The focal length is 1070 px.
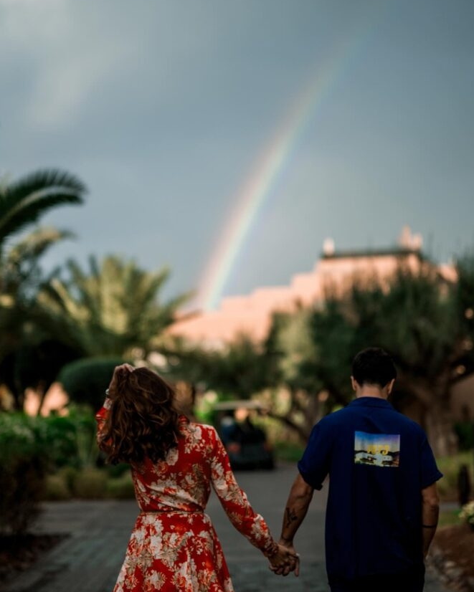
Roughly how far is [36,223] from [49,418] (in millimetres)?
8488

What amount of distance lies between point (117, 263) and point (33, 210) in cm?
2843

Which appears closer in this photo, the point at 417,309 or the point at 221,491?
the point at 221,491

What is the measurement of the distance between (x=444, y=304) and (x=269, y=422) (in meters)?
18.5

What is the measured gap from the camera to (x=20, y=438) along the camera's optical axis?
14722 mm

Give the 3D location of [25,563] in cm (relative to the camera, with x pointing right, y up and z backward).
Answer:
(-226, -286, -1140)

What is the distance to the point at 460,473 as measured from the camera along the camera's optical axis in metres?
14.1

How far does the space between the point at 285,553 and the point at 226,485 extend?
1.60ft

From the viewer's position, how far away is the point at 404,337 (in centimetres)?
2973

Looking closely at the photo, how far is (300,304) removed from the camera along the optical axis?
40.1 meters

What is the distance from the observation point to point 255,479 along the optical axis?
27.0 metres

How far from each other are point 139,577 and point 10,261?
28.6 metres

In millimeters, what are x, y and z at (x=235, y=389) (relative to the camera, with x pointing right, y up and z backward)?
(-57, -3759, -43078)

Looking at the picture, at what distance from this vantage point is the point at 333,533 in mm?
4431

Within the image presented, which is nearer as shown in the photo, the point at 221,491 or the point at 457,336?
the point at 221,491

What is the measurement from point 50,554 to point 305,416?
1171 inches

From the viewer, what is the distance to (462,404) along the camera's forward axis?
40.8 metres

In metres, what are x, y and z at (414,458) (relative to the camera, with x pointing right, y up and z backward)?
(0.73, -0.67, -4.43)

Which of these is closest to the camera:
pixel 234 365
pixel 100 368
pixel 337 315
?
pixel 100 368

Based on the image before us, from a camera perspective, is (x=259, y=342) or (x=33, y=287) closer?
(x=33, y=287)

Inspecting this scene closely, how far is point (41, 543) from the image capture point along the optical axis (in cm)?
1283

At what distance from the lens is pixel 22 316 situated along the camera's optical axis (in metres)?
34.6

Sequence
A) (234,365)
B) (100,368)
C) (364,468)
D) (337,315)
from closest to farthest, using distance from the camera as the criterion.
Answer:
1. (364,468)
2. (100,368)
3. (337,315)
4. (234,365)
